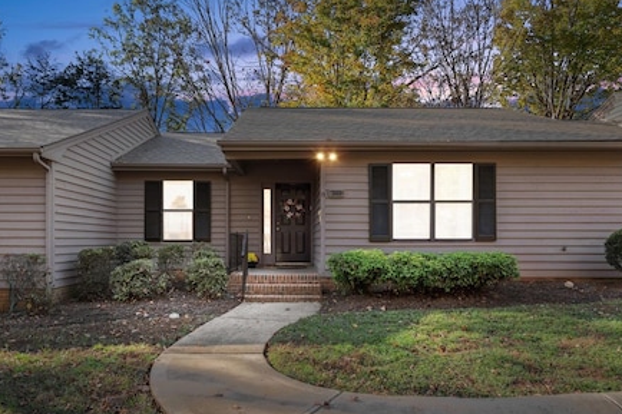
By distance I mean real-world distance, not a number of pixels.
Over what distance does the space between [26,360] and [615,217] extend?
33.4ft

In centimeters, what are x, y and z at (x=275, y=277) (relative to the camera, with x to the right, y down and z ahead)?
(-66, 130, 907)

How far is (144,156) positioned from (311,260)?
4.86m

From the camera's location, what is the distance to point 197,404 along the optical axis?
3759 millimetres

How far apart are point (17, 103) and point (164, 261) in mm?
21410

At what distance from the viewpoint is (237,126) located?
10.3m

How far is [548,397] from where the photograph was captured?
3.90 meters

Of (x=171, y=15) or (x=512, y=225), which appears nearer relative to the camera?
(x=512, y=225)

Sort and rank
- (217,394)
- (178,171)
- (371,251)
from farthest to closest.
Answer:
(178,171)
(371,251)
(217,394)

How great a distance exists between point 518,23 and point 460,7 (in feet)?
8.70

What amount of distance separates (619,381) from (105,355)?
4.81 metres

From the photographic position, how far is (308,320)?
6.60 m

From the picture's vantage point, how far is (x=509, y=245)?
962cm

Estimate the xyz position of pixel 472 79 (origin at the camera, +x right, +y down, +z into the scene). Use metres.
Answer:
(6.74, -5.36, 20.53)

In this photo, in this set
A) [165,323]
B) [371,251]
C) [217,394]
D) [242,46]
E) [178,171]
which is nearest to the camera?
[217,394]

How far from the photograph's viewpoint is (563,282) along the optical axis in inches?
372

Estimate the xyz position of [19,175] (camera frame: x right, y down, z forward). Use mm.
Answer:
(-5253, -570, 8593)

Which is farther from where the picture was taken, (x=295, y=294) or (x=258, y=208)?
(x=258, y=208)

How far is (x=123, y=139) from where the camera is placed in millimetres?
12056

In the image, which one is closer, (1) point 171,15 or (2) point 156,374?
(2) point 156,374

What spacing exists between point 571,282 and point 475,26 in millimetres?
14031

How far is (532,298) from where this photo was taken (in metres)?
8.26

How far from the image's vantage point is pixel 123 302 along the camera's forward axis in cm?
866
